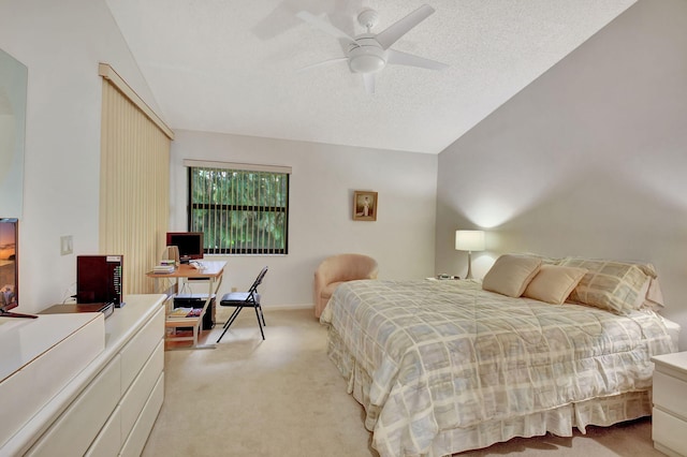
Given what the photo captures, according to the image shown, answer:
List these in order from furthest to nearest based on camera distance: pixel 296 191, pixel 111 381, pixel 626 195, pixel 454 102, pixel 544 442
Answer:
pixel 296 191 → pixel 454 102 → pixel 626 195 → pixel 544 442 → pixel 111 381

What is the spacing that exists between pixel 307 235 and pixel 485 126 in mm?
2867

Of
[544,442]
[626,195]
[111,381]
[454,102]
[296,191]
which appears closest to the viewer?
[111,381]

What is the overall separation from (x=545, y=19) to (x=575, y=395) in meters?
2.92

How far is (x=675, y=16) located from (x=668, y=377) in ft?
8.39

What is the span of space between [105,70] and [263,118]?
6.10 feet

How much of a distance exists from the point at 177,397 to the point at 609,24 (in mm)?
4686

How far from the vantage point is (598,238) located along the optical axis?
283 cm

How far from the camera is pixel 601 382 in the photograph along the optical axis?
1.91 metres

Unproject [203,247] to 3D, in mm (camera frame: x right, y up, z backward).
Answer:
(-1781, -239, -3994)

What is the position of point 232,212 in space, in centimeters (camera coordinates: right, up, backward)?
(-157, 22, -443)

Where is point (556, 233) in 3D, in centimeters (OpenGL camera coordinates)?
(217, -5, -320)

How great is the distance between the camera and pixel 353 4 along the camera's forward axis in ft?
8.03

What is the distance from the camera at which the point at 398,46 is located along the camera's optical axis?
9.57ft

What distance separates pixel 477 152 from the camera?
4.31 m

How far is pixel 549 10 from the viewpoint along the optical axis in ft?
8.50

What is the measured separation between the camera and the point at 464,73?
3.32 meters

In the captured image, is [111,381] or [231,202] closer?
[111,381]

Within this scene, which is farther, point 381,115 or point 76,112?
point 381,115

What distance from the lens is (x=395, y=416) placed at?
157cm

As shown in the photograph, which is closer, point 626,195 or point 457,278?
point 626,195

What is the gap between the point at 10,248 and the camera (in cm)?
131

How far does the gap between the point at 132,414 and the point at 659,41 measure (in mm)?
4306
